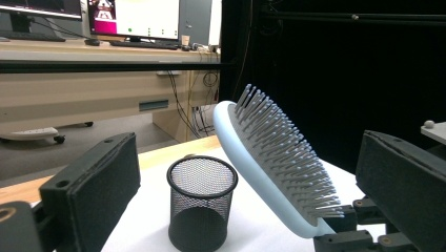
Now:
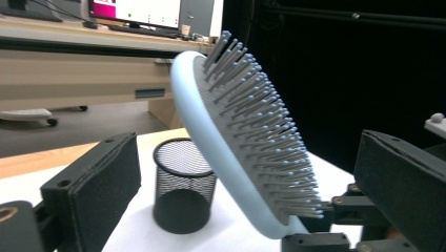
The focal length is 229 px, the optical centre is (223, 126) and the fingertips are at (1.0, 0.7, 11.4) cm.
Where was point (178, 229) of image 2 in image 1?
[195, 250]
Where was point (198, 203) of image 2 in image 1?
[214, 220]
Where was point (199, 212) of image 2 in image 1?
[216, 230]
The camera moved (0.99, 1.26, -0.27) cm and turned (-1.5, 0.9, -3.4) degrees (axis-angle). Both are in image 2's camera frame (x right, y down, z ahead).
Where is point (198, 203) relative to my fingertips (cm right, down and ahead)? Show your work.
Same point in image 1: (214, 220)
Lens distortion: small, but the shift is too small to rely on once the turn is undone
Depth ≈ 28.2 cm
Right of the camera = (x - centre x) * depth / focal length = (198 - 223) * 28.2 / 229 = -3.1 cm
Down from the camera = (y - centre y) * depth / focal length = (203 - 126) * 28.2 / 229 = 9.5 cm
Offset = (right, down, depth) - fingertips = (-3.1, 9.5, 28.2) - (1.0, 0.7, 11.4) = (-4.1, 8.8, 16.8) cm
Is that point where the fingertips would close? no
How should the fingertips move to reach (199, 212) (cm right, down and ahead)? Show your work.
Same point in image 1: (216, 230)
Lens distortion: small, but the shift is too small to rely on once the turn is undone
Depth ≈ 29.1 cm
Right of the camera ≈ -3.1 cm
Down from the camera ≈ 11.1 cm
Offset = (right, down, depth) - fingertips = (-3.1, 11.1, 29.1) - (1.0, 0.7, 11.4) = (-4.1, 10.4, 17.7) cm
Is that point where the fingertips would close? no
